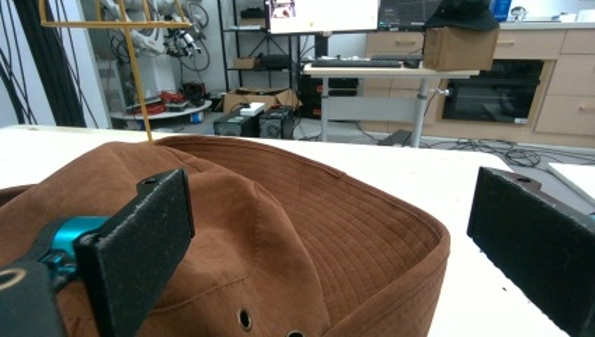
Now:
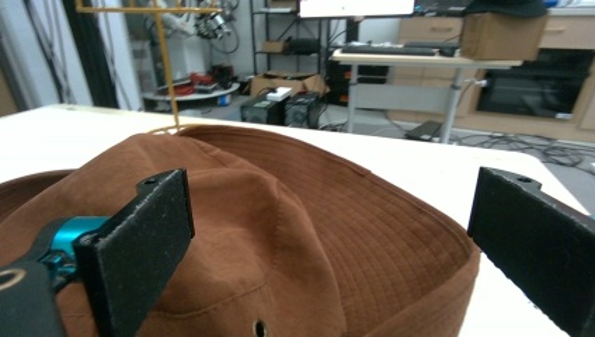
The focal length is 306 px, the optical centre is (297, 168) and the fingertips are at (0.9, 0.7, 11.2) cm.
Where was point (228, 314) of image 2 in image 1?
[212, 303]
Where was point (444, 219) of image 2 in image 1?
[416, 212]
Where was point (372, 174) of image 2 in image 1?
[347, 176]
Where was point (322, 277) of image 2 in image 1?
[302, 269]
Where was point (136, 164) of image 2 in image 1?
[112, 169]
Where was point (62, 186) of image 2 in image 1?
[33, 192]
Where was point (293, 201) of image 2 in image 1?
[272, 200]
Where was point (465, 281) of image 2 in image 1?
[437, 261]
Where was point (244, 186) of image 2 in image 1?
[222, 188]
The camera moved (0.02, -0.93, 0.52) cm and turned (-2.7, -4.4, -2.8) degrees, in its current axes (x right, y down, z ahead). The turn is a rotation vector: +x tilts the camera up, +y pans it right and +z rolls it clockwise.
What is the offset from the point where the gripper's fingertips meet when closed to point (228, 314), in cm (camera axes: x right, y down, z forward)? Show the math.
In image 1: (212, 303)
Lens distortion: small
Corrected for the turn = (212, 303) rotated by (2.7, 4.4, 2.8) degrees = (232, 280)
Shift in y = 280 - 314 = -34 px
Pixels from centre = 280 - 168 = 112 px
Depth = (focal length * move down - pixels from centre * move ahead) / shift = (306 * (-0.93) - 112 * 0.52) / (-34) = (-284.58 - 58.24) / (-34) = -342.82 / (-34) = 10.1 cm
Right of the camera = (x - centre x) * depth / focal length = (228 - 297) * 10.1 / 306 = -2.3 cm
Down from the camera = (y - centre y) * depth / focal length = (314 - 168) * 10.1 / 306 = 4.8 cm
Offset = (right, down, depth) - fingertips = (-2.3, 4.8, 10.1) - (0.9, 0.7, 11.2) = (-3.2, 4.1, -1.1) cm
Would the fingertips close on that exact spot? no
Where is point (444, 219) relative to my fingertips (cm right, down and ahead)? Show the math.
In image 1: (416, 212)
Lens distortion: small
Corrected for the turn = (416, 212) rotated by (2.7, 4.4, 2.8) degrees = (441, 205)
Shift in y = 205 - 219 = -14 px
Pixels from centre = 205 - 168 = 37 px
Depth = (focal length * move down - pixels from centre * move ahead) / shift = (306 * (-0.93) - 37 * 0.52) / (-14) = (-284.58 - 19.24) / (-14) = -303.82 / (-14) = 21.7 cm
Right of the camera = (x - centre x) * depth / focal length = (444 - 297) * 21.7 / 306 = 10.4 cm
Down from the camera = (y - centre y) * depth / focal length = (219 - 168) * 21.7 / 306 = 3.6 cm
Offset = (right, down, depth) - fingertips = (10.4, 3.6, 21.7) - (0.9, 0.7, 11.2) = (9.5, 2.9, 10.5) cm
Would the fingertips close on that exact spot? no
